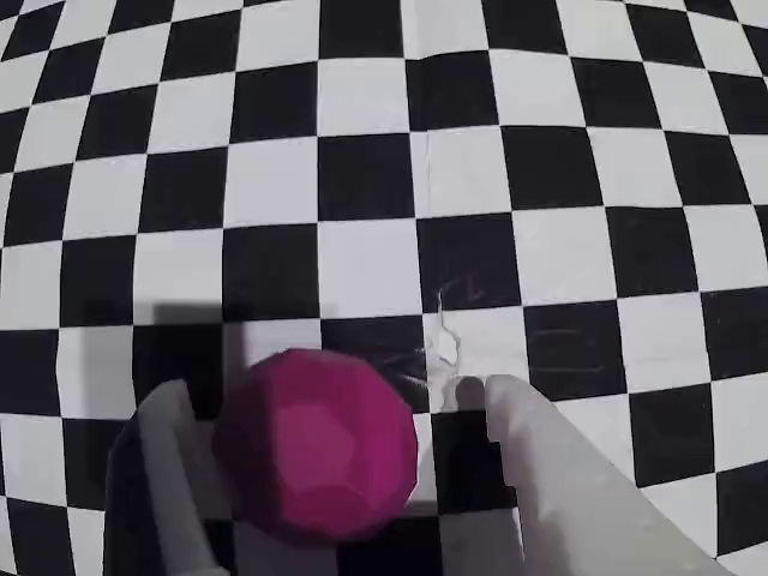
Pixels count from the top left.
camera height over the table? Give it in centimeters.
Roughly 12.6 cm
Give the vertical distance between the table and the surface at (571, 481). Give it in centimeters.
Roughly 4.0 cm
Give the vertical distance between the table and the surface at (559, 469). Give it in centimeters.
Roughly 3.7 cm
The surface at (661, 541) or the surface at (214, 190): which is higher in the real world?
The surface at (661, 541)
